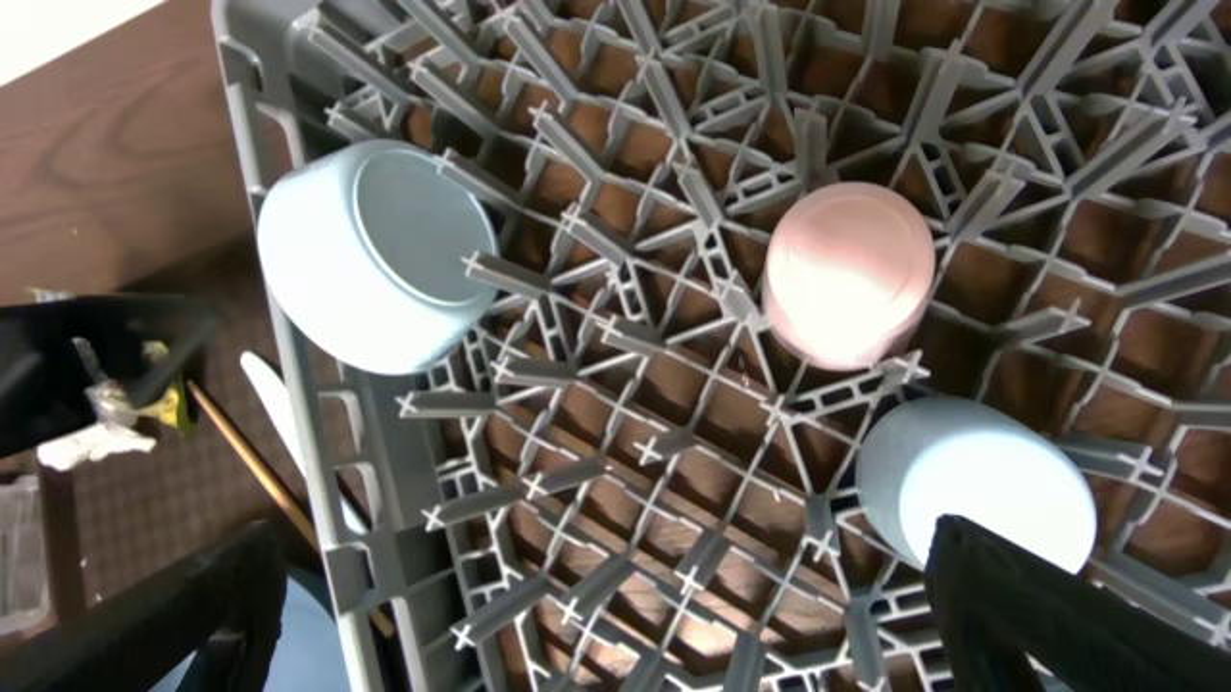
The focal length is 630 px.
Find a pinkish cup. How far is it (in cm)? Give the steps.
Position in the image: (853, 258)
Edge pixels: (768, 256), (925, 296)
Size in the image = sqrt((925 - 768)^2 + (296 - 256)^2) = 162 px
Real size ≈ 5.5 cm
Depth = focal length * real size / size in the image = 630 * 5.5 / 162 = 21.4 cm
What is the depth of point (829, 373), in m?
0.31
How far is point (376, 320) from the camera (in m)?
0.28
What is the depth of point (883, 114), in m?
0.32
